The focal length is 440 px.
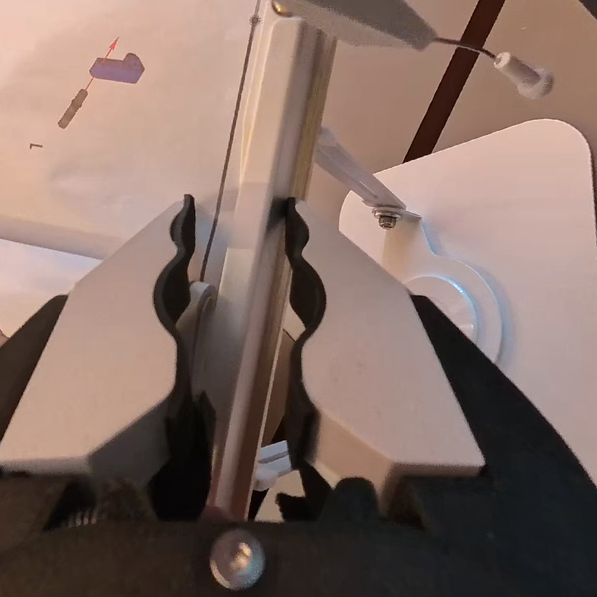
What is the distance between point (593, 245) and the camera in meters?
0.227

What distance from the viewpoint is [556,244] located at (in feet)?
0.781

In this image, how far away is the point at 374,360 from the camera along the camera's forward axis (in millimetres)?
83

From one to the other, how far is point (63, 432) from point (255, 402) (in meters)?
0.084

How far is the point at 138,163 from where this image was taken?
14.3 cm

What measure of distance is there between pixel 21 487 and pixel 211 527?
2.7 cm

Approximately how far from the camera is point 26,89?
0.482 ft

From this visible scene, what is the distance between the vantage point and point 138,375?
0.244 ft

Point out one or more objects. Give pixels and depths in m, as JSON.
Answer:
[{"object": "white book stand", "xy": [277, 123], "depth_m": 0.129}, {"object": "open instruction booklet", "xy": [114, 43], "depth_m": 0.145}]

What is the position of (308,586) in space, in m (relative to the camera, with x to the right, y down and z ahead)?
(0.000, 0.030, 0.051)

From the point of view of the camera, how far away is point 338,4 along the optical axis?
0.089 metres

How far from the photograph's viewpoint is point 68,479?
0.199 ft

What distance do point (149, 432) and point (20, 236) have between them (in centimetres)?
11.9

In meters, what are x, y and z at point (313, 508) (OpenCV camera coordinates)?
(0.006, 0.130, 0.300)

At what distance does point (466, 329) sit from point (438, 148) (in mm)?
122
